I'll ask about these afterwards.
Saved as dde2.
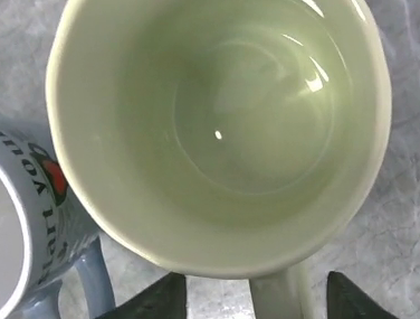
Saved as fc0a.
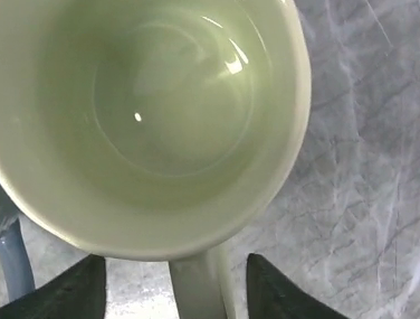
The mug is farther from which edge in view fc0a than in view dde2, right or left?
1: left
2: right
2
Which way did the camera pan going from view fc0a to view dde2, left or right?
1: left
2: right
1
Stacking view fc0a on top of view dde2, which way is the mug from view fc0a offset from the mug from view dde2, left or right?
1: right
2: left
2
